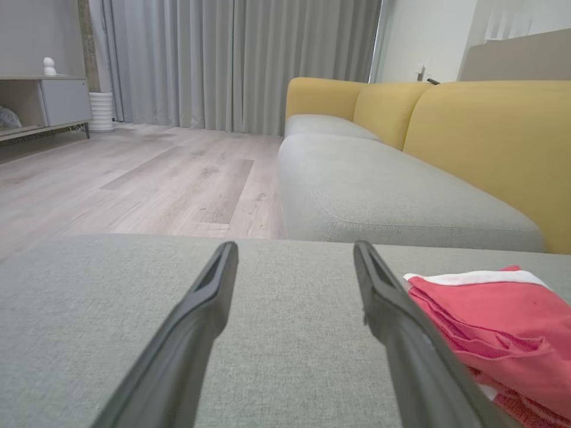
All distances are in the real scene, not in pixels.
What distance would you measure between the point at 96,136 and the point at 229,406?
3.018 meters

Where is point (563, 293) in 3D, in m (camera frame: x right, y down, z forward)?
(0.325, 0.092, 0.315)

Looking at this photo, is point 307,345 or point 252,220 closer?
point 307,345

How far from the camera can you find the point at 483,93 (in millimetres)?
1015

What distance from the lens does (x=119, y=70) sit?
3203 millimetres

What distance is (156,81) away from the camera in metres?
3.261

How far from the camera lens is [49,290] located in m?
0.272

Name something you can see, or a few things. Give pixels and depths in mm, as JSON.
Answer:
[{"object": "garment", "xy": [508, 333], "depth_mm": 182}, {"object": "yellow backrest", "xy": [537, 148], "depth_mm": 734}]

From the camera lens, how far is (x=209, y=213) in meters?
1.340

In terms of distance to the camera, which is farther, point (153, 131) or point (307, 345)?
point (153, 131)

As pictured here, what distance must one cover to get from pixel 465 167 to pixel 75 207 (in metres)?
1.583

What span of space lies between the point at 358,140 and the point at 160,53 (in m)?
2.791

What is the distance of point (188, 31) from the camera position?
10.182ft

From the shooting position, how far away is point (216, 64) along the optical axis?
3.225m

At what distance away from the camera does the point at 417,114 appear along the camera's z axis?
1.449m

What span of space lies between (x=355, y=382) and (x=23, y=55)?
9.958 ft

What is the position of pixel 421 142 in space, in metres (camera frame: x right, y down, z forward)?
(0.652, -0.341, 1.386)

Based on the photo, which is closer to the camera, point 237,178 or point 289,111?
point 237,178
